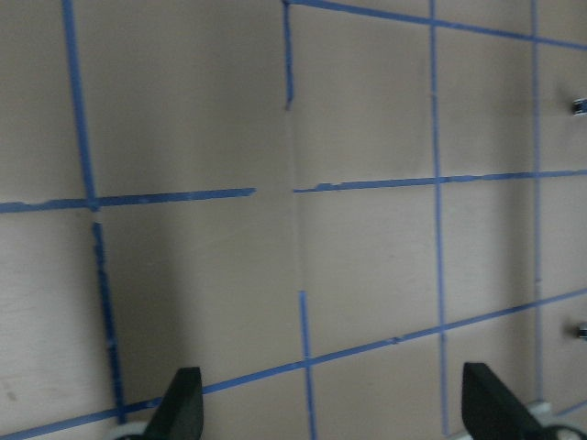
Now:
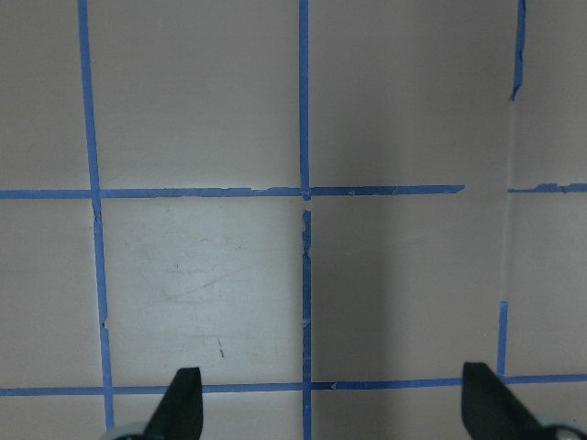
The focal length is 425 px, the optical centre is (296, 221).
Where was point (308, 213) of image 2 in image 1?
[98, 225]
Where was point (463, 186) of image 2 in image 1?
[254, 189]
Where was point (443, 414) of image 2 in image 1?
[260, 406]
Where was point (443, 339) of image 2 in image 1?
[252, 334]
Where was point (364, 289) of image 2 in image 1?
[169, 298]
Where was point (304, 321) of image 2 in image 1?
[108, 342]
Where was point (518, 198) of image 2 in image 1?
[303, 196]
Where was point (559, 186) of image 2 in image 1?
[333, 185]
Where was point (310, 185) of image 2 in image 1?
[97, 195]
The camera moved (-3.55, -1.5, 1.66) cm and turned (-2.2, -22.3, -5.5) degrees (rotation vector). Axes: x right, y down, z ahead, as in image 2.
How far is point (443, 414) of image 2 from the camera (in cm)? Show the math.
In image 1: (260, 406)
Lens distortion: small
With the camera's turn undone = (260, 406) rotated by (2.2, 22.3, 5.5) degrees = (411, 397)
Parallax in x = 411 - 443 = -32 px
Pixels from centre = 411 - 296 = 115 px
Depth = (focal length * move right - pixels from centre * move ahead) / parallax = (425 * (-3.55) - 115 * 1.66) / (-32) = (-1508.75 - 190.9) / (-32) = -1699.65 / (-32) = 53.1 cm
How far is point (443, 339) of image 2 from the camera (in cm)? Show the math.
In image 1: (252, 334)
Lens distortion: small
With the camera's turn undone = (252, 334) rotated by (2.2, 22.3, 5.5) degrees = (410, 323)
Parallax in x = 410 - 443 = -33 px
Pixels from centre = 410 - 296 = 114 px
Depth = (focal length * move right - pixels from centre * move ahead) / parallax = (425 * (-3.55) - 114 * 1.66) / (-33) = (-1508.75 - 189.24) / (-33) = -1697.99 / (-33) = 51.5 cm
